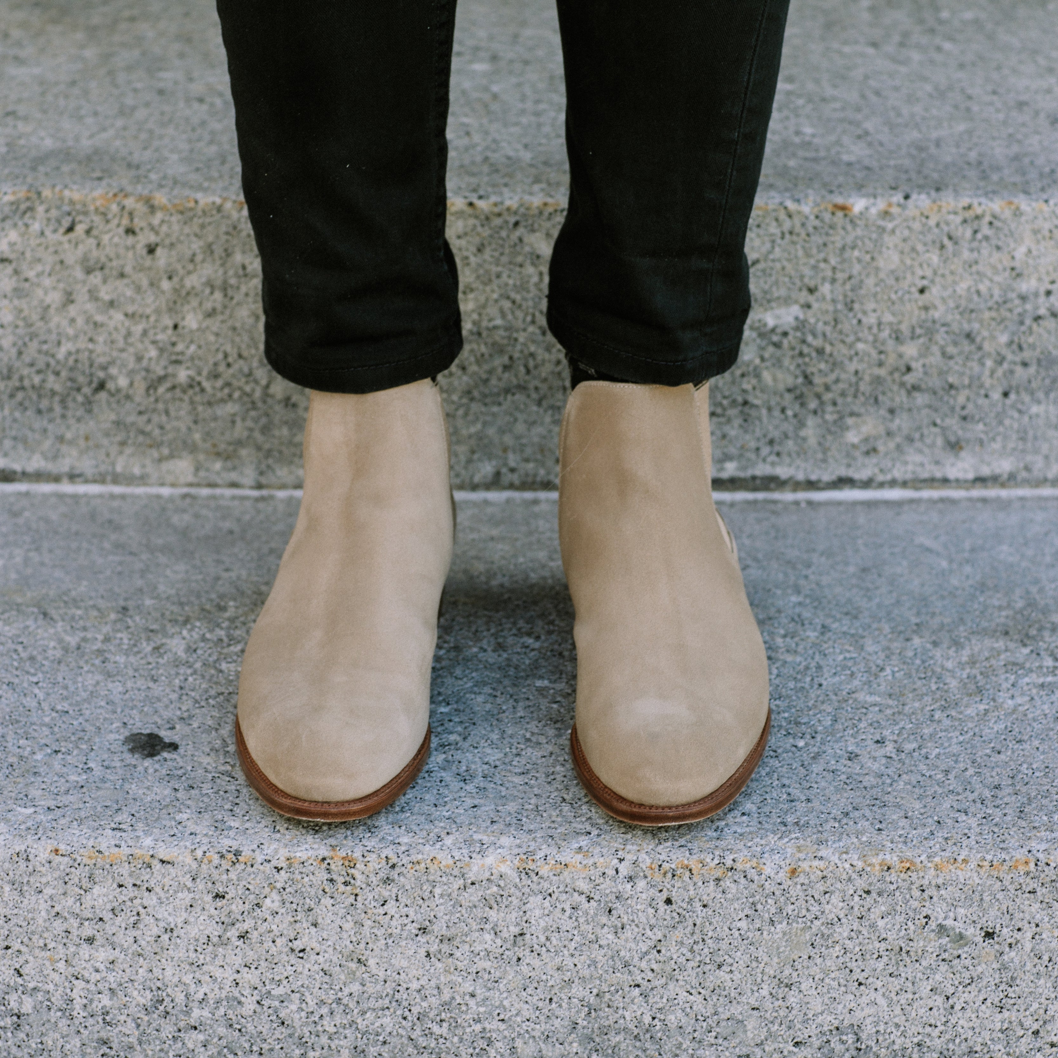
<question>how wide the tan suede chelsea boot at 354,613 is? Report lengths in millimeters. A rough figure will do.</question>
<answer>89</answer>
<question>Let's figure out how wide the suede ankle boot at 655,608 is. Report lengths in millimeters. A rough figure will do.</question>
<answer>89</answer>
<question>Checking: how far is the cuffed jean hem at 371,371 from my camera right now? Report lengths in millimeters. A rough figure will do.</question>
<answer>817</answer>
